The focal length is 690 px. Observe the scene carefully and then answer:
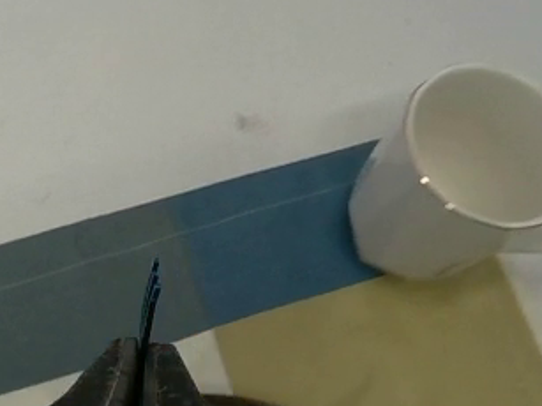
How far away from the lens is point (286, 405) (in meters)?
0.364

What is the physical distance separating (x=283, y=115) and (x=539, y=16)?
206 mm

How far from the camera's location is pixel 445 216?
31.6cm

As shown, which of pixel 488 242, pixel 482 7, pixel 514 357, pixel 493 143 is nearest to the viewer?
pixel 488 242

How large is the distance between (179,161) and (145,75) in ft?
0.207

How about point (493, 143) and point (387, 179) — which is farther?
point (493, 143)

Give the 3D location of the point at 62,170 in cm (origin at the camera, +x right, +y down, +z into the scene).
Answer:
(-12.1, -1.9, 39.3)

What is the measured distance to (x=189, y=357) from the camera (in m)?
0.362

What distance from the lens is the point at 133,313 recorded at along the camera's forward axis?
0.366 m

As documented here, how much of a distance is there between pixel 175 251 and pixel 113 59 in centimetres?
13.3

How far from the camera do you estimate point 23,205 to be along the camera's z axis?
37.8 centimetres

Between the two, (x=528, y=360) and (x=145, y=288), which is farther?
(x=528, y=360)

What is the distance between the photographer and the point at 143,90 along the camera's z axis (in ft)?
1.402

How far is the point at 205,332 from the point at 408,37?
0.247 metres

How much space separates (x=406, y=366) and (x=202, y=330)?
0.115 meters

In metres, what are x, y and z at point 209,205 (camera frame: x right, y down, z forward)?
(-0.036, 0.002, 0.403)

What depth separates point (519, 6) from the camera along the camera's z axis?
520 millimetres

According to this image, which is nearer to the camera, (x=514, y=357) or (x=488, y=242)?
(x=488, y=242)

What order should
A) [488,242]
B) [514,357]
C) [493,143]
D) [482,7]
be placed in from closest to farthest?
[488,242]
[493,143]
[514,357]
[482,7]

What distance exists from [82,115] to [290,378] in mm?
197

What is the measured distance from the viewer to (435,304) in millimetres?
408

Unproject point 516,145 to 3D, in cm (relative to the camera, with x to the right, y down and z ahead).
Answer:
(11.7, -2.7, 35.9)

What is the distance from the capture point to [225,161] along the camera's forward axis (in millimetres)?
419
